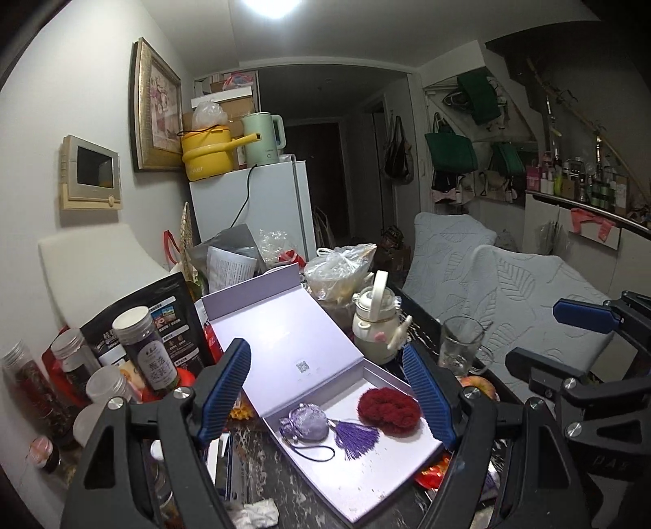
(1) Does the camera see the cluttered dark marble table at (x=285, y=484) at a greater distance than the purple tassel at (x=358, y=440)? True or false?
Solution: false
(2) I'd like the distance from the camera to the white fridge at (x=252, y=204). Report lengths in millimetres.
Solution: 991 millimetres
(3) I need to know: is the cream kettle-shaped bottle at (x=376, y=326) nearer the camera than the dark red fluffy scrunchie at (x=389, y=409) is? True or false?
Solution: false
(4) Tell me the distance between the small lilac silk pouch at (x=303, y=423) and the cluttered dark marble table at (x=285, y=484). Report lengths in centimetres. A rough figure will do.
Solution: 11 centimetres
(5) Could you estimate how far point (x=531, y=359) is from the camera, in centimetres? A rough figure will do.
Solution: 9 centimetres
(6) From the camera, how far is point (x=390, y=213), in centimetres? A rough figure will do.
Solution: 296 centimetres
